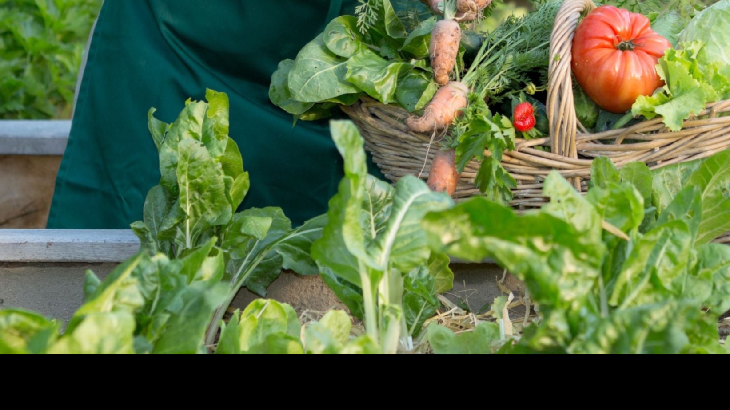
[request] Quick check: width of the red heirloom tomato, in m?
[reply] 0.11
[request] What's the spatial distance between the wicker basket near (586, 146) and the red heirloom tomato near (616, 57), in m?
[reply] 0.10
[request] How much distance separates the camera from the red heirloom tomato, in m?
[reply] 1.44
